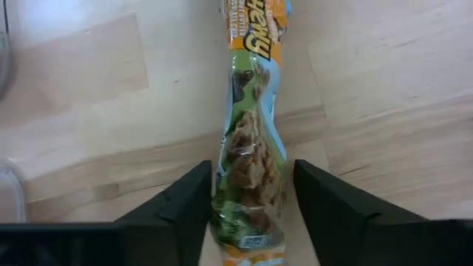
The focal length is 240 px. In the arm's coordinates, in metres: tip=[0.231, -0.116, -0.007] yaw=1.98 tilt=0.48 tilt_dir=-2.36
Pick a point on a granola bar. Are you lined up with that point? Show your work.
Granola bar: at (250, 126)
Spot straight below the gripper: (259, 174)
Offset right in the picture ≈ -0.001 m
Offset up in the picture ≈ 0.019 m
Picture right, in the arm's axes = (cos(yaw), sin(yaw)) = (cos(1.98), sin(1.98)) = (-0.398, 0.917)
Picture up, in the arm's axes = (-sin(yaw), cos(yaw)) = (-0.917, -0.398)
Move = offset right × picture right + offset up × picture up = -0.001 × (-0.398, 0.917) + 0.019 × (-0.917, -0.398) = (-0.017, -0.008) m
New position = tip + move = (0.231, -0.116) + (-0.017, -0.008) = (0.214, -0.124) m
Distance to move = √((-0.017)² + (-0.008)²) = 0.019 m
Lined up (within 0.02 m)? 0.019 < 0.02, so yes
